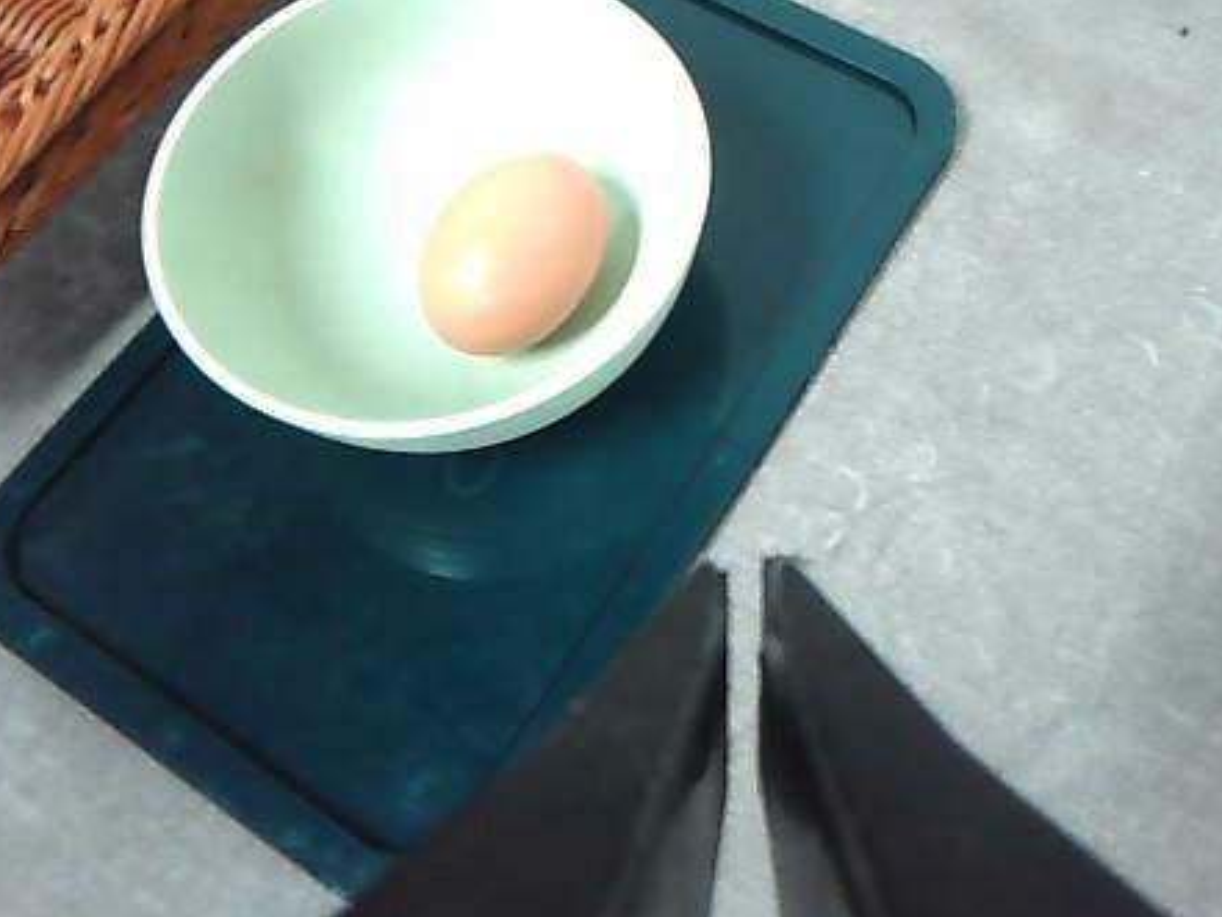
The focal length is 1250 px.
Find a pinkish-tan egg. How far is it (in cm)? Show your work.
Position in the image: (514, 253)
Edges: (443, 338), (586, 169)
Span in the image = sqrt((586 - 443)^2 + (338 - 169)^2) = 221 px
Physical span ≈ 5.6 cm
Depth = focal length * physical span / span in the image = 1250 * 5.6 / 221 = 31.7 cm
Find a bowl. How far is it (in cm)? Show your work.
Position in the image: (331, 139)
Edges: (176, 116), (684, 285)
Span in the image = sqrt((684 - 176)^2 + (285 - 116)^2) = 535 px
Physical span ≈ 13.2 cm
Depth = focal length * physical span / span in the image = 1250 * 13.2 / 535 = 30.8 cm
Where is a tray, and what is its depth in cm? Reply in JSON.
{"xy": [774, 198], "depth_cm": 36.4}
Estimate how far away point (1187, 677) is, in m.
0.30
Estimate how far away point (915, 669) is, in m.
0.30
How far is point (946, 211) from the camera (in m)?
0.36
